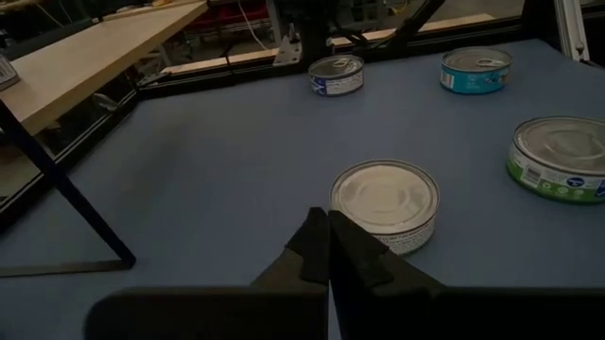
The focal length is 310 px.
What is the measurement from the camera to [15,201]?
0.367 metres

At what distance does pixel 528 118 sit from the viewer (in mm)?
339

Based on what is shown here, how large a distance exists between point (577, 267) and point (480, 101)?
239mm

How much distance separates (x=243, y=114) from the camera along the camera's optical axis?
18.67 inches

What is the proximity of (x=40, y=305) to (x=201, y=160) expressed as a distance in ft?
0.690

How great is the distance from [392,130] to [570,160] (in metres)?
0.171

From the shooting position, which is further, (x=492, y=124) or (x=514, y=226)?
(x=492, y=124)

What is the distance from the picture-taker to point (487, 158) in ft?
0.991

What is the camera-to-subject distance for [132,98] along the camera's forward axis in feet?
1.943

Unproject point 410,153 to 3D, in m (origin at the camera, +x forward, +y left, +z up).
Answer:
(0.329, -0.114, 0.021)

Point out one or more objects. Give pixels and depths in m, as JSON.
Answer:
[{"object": "white-labelled tin", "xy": [387, 204], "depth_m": 0.237}]

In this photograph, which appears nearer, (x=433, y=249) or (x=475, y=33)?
(x=433, y=249)

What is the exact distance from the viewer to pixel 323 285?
5.9cm

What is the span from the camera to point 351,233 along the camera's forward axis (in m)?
0.085

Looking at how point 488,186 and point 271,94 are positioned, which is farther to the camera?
point 271,94

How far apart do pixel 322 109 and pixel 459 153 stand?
0.656ft

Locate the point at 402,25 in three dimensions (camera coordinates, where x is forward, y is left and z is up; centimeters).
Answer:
(52.0, -16.7, 25.3)

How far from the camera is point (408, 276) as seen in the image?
6.3cm
